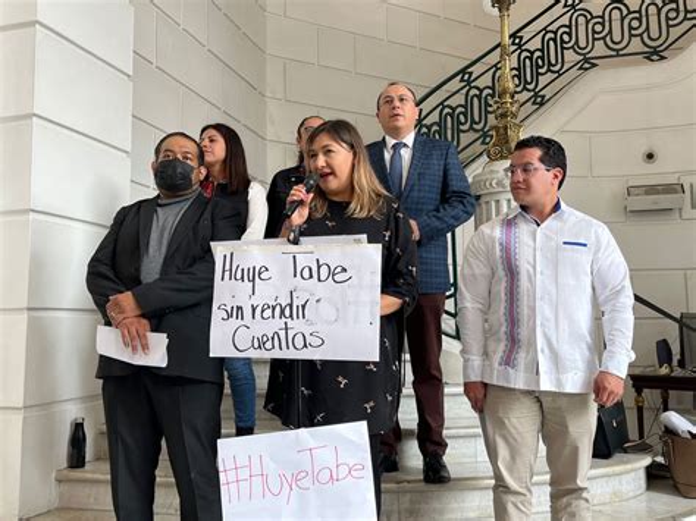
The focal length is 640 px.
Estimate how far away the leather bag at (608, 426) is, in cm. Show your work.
Opposite edges: (615, 403), (609, 458)
True span ≈ 27.8 cm
Span in the image = √((615 - 609)² + (458 - 403)²) = 55 px
Depth = focal length × true span / span in the image = 640 × 27.8 / 55 = 323.5 cm
